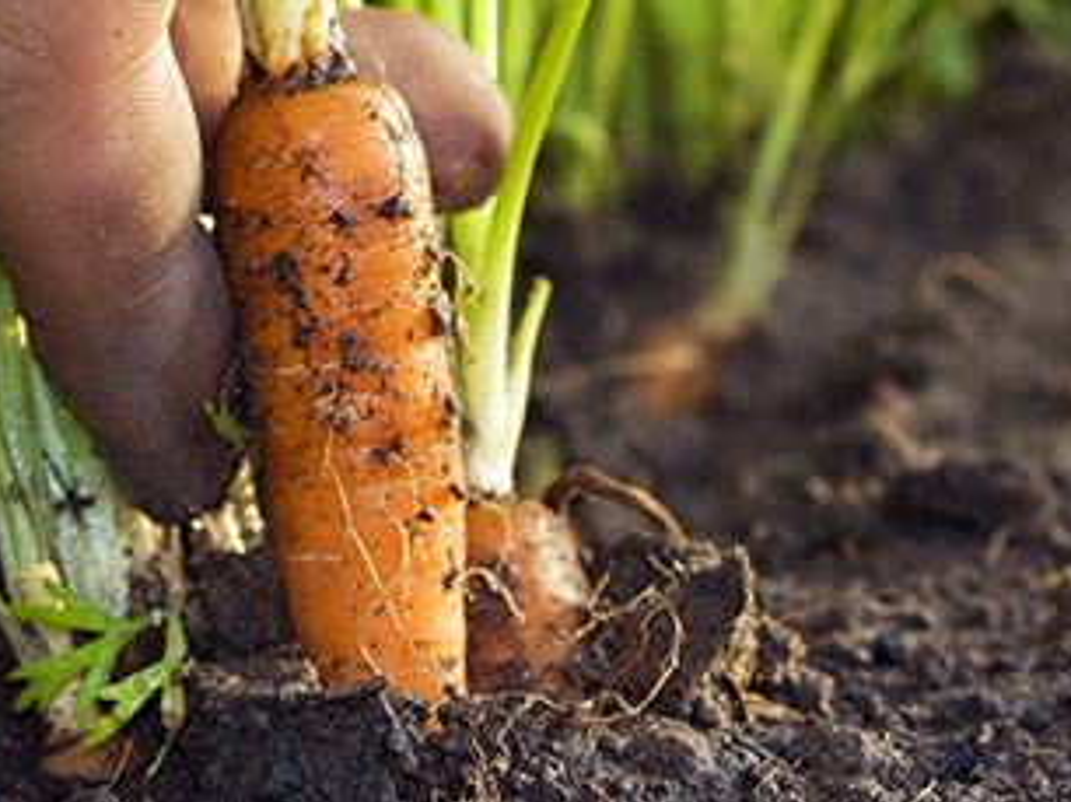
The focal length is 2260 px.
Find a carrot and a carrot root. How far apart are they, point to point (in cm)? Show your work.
Carrot: at (537, 579), depth ~ 36.2 cm
Carrot root: at (344, 372), depth ~ 33.4 cm
Gap in the image plane ~ 4.3 cm
Depth gap = 36.2 - 33.4 = 2.8 cm
Total distance = sqrt(gap in the image plane**2 + depth gap**2) = sqrt(4.3**2 + 2.8**2) = 5.1 cm
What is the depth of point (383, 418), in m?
0.338
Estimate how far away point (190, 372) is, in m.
0.338
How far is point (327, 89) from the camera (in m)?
0.327
